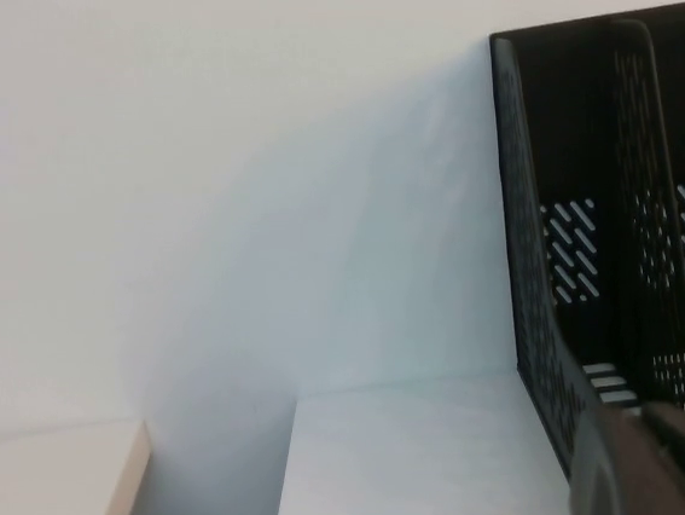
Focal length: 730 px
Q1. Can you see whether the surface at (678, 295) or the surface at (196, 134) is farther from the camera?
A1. The surface at (196, 134).

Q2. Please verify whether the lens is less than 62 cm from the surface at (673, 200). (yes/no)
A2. Yes.

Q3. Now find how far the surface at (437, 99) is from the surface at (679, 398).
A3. About 27.0 cm.

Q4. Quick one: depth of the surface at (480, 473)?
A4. About 50.6 cm.

